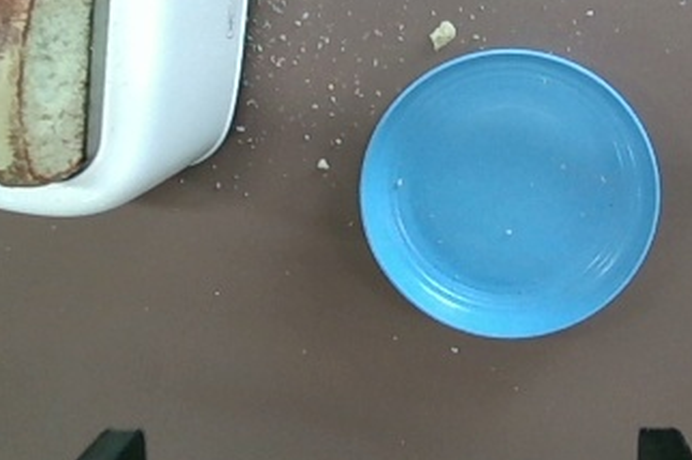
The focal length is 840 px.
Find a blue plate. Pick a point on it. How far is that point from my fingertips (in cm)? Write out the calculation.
Where the fingertips would meet: pixel (395, 446), depth ≈ 16.4 cm
Blue plate: pixel (510, 188), depth ≈ 56.9 cm
Forward = object depth − fingertip depth = 56.9 − 16.4 = 40.5 cm
Right of the fingertips ≈ 5.3 cm
Down from the fingertips ≈ -2.4 cm
Straight-line distance = √(forward² + right² + down²) = √(40.5² + 5.3² + (-2.4)²) = 40.9 cm
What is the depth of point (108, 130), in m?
0.413
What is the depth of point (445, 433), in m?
0.615
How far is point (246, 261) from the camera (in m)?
0.596
